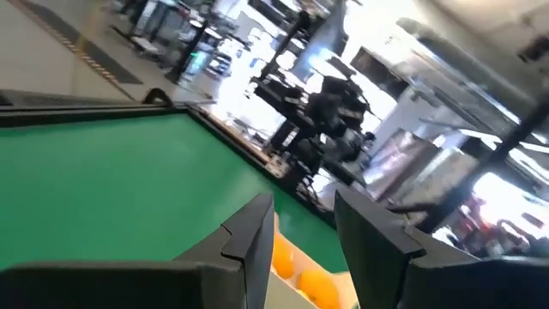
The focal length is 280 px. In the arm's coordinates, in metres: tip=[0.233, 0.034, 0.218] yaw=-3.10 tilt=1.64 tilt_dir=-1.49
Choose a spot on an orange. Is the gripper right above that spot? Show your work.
Orange: at (315, 282)
Going straight down, the gripper lands: below the image
Error right in the image ~ 0.174 m
Error up in the image ~ 0.239 m
Image right, in the arm's axes = (cos(yaw), sin(yaw)) = (cos(-3.10), sin(-3.10)) = (-0.999, -0.042)
Image up, in the arm's axes = (-sin(yaw), cos(yaw)) = (0.042, -0.999)
Move = error right * image right + error up * image up = 0.174 * (-0.999, -0.042) + 0.239 * (0.042, -0.999) = (-0.164, -0.246) m
New position = tip + move = (0.233, 0.034) + (-0.164, -0.246) = (0.069, -0.212) m
Length of the move = sqrt((-0.164)**2 + (-0.246)**2) = 0.296 m
Lined up (within 0.02 m)? 0.296 >= 0.02, so no
